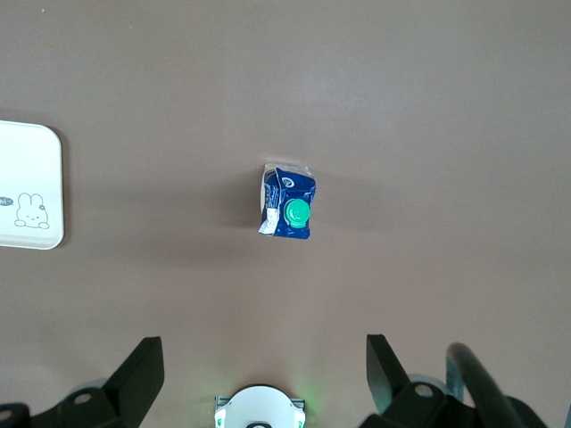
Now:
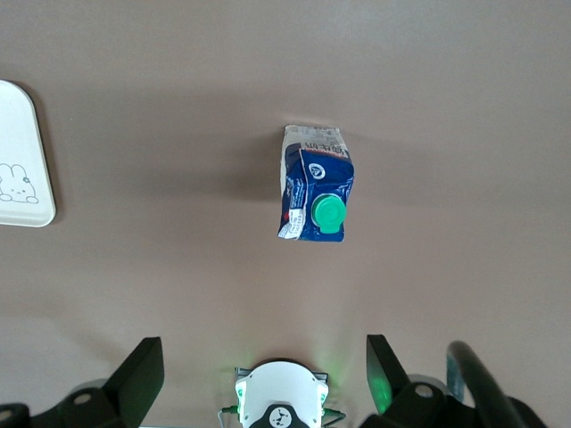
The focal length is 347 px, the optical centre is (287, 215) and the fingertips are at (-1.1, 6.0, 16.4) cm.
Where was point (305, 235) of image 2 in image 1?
[279, 232]
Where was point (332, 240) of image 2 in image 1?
[300, 237]
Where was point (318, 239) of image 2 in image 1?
[290, 235]
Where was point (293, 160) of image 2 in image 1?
[270, 176]
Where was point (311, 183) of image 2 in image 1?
[284, 189]
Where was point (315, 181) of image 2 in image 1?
[286, 188]
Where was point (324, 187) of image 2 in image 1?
[293, 193]
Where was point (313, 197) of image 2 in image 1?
[285, 200]
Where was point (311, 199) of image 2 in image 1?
[284, 201]
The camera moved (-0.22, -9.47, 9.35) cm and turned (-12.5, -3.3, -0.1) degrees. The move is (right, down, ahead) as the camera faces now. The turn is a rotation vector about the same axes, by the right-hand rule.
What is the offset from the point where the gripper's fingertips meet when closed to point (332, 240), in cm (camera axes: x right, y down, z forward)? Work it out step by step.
In image 1: (300, 237)
Lens distortion: small
With the camera's turn undone = (300, 237) rotated by (12.5, 3.3, 0.1) degrees = (320, 161)
Disparity in y = 161 - 240 = -79 px
Pixels from centre = 161 - 215 = -54 px
Depth = (focal length * move down - pixels from centre * move ahead) / disparity = (347 * (-9.47) - (-54) * 9.35) / (-79) = (-3286.09 - (-504.9)) / (-79) = -2781.19 / (-79) = 35.2 cm
Right of the camera = (x - centre x) * depth / focal length = (332 - 287) * 35.2 / 347 = 4.6 cm
Down from the camera = (y - centre y) * depth / focal length = (240 - 215) * 35.2 / 347 = 2.5 cm
Offset = (right, down, depth) - fingertips = (4.6, 2.5, 35.2) - (-1.1, 6.0, 16.4) = (5.7, -3.5, 18.8) cm
Would closing now pinch that exact spot? no
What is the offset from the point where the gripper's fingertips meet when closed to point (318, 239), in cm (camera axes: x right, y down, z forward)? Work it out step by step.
In image 1: (290, 235)
Lens distortion: small
With the camera's turn undone = (290, 235) rotated by (12.5, 3.3, 0.1) degrees = (310, 159)
Disparity in y = 159 - 239 = -80 px
Pixels from centre = 159 - 215 = -56 px
Depth = (focal length * move down - pixels from centre * move ahead) / disparity = (347 * (-9.47) - (-56) * 9.35) / (-80) = (-3286.09 - (-523.6)) / (-80) = -2762.49 / (-80) = 34.5 cm
Right of the camera = (x - centre x) * depth / focal length = (318 - 287) * 34.5 / 347 = 3.1 cm
Down from the camera = (y - centre y) * depth / focal length = (239 - 215) * 34.5 / 347 = 2.4 cm
Offset = (right, down, depth) - fingertips = (3.1, 2.4, 34.5) - (-1.1, 6.0, 16.4) = (4.2, -3.6, 18.1) cm
Would closing now pinch that exact spot? no
